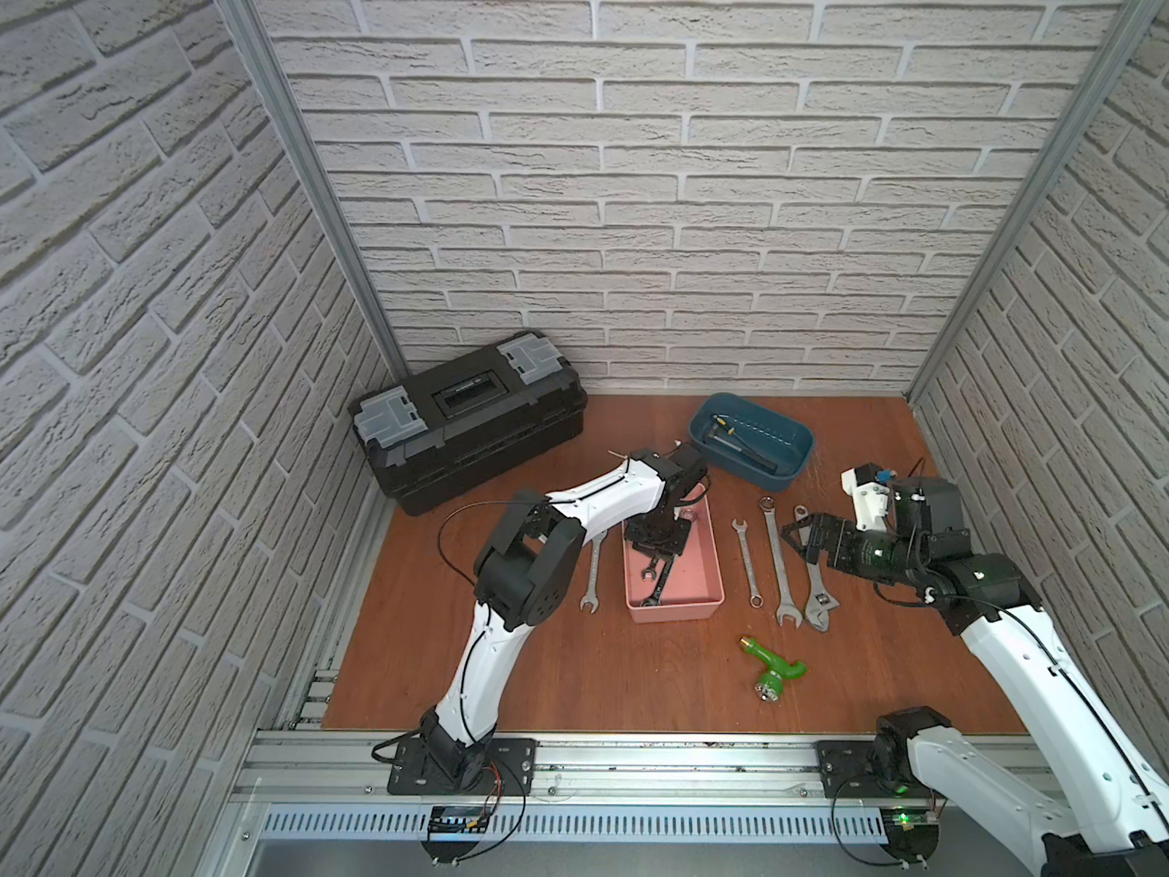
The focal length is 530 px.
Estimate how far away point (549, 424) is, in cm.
103.7
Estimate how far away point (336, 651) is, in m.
0.884
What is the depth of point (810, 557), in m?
0.670
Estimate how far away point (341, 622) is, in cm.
91.2
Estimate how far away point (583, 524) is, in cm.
57.7
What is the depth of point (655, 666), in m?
0.848
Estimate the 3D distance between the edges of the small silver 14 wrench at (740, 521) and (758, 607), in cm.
15.9
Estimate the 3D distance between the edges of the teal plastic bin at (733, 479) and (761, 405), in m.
0.192
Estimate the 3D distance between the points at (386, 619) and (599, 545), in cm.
38.0
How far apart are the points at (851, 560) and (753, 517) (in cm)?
35.9
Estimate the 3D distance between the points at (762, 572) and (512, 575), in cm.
53.2
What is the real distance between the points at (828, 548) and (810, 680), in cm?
29.7
